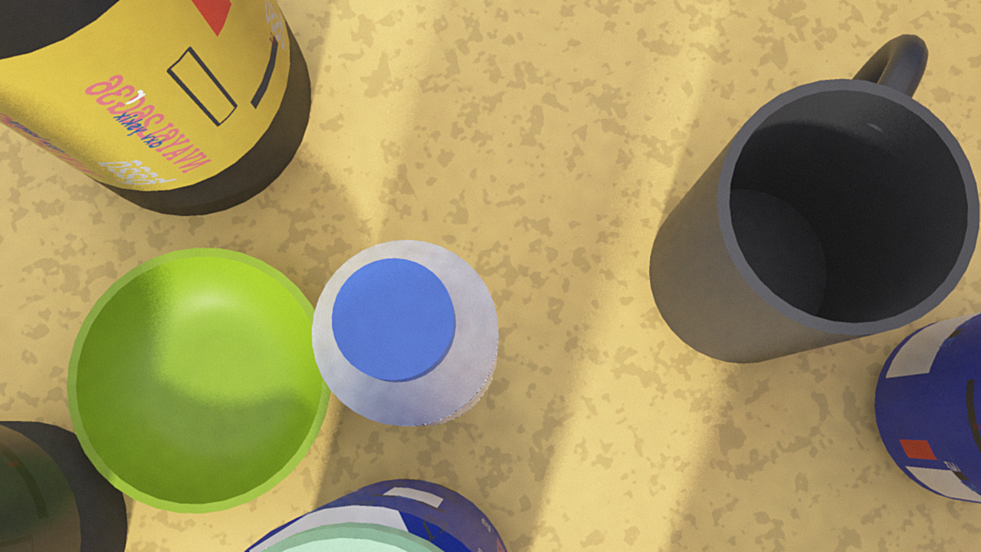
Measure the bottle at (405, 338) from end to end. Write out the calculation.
True size: about 5.1 cm
Edges: (405, 240), (405, 425)
Size in pixels = 425 - 240 = 185 px
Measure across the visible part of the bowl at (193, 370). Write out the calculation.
True size: about 8.6 cm
Edges: (170, 252), (222, 509)
Size in pixels = sqrt((222 - 170)^2 + (509 - 252)^2) = 262 px
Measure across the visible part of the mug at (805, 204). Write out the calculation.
True size: about 6.2 cm
Edges: (758, 108), (869, 335)
Size in pixels = sqrt((869 - 758)^2 + (335 - 108)^2) = 253 px
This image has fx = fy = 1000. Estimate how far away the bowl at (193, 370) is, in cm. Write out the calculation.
Depth = focal length * true size / size in pixels = 1000 * 8.6 / 262 = 32.8 cm
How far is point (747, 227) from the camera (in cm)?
35.8
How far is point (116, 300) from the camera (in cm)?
33.6
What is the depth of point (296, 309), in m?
0.340
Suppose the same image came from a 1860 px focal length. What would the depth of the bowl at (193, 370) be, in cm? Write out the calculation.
Depth = focal length * true size / size in pixels = 1860 * 8.6 / 262 = 61.1 cm
